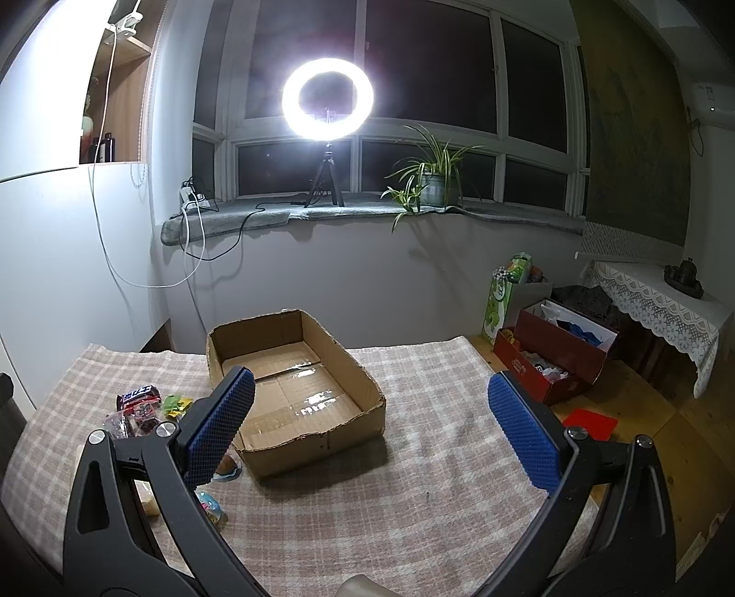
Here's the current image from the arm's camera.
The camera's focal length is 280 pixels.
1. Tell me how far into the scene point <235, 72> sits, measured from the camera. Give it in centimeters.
106.9 cm
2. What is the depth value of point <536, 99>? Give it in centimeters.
133.9 cm
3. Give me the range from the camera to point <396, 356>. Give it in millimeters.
457 mm
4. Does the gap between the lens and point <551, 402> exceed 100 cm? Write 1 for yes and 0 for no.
0
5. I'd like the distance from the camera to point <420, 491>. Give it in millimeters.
226 mm
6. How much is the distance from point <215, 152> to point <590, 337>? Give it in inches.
70.7 in
